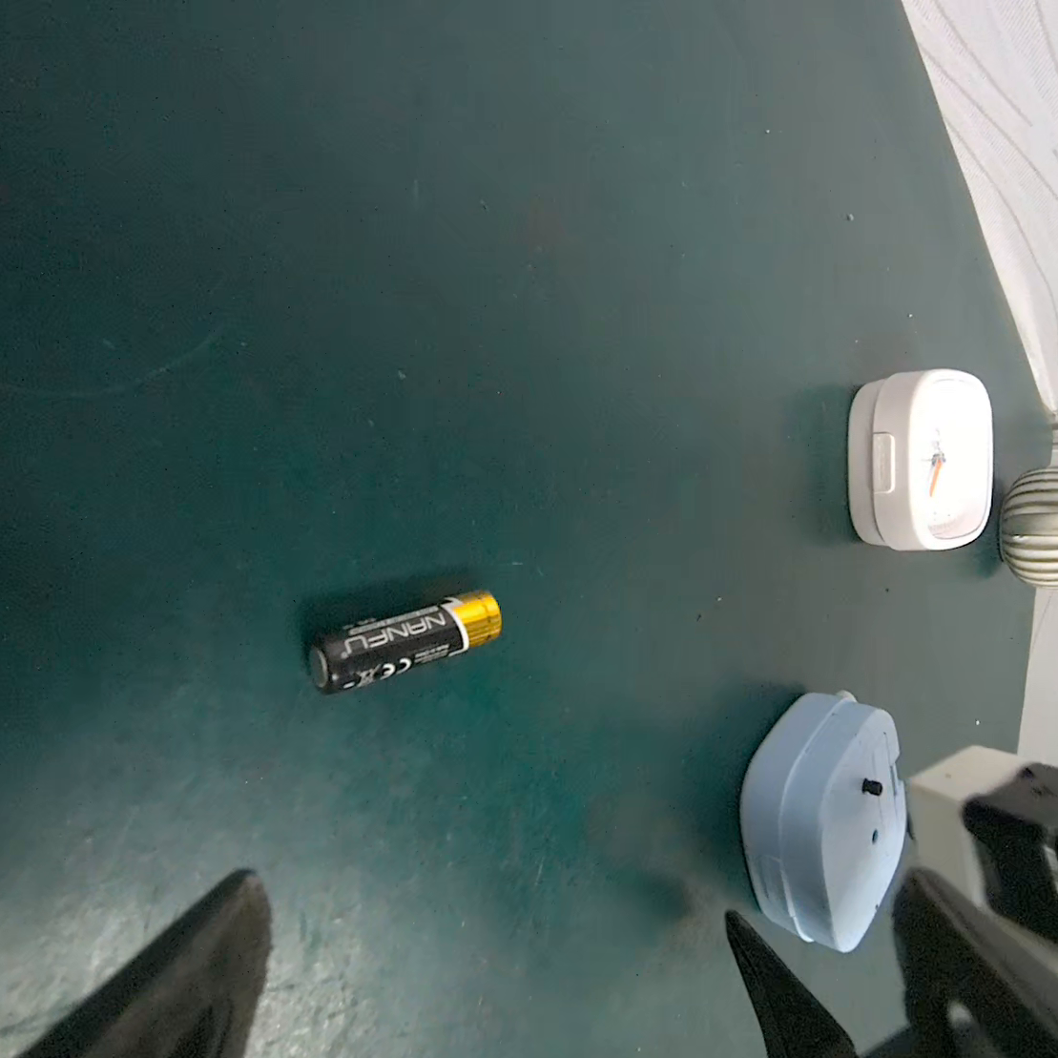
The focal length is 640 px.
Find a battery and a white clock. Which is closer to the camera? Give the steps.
Battery: pixel (376, 650), depth ≈ 15.2 cm
White clock: pixel (917, 415), depth ≈ 32.4 cm
Depths: 15.2 < 32.4
Closer: battery
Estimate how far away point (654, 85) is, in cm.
22.4
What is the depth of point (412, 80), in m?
0.160
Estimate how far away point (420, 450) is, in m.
0.166
